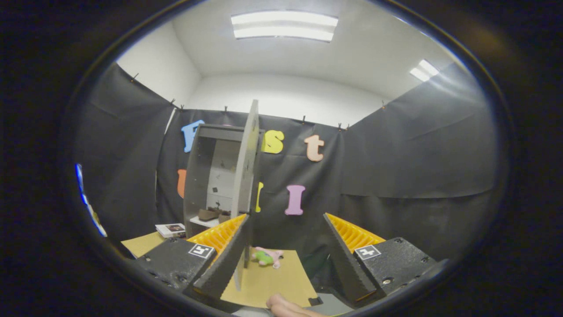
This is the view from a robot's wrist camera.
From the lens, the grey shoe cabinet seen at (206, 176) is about 90 centimeters away.
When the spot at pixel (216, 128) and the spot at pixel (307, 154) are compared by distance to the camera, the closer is the spot at pixel (216, 128).
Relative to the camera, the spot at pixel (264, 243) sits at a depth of 103 centimeters.
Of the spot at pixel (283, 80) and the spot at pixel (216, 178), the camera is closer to the spot at pixel (216, 178).
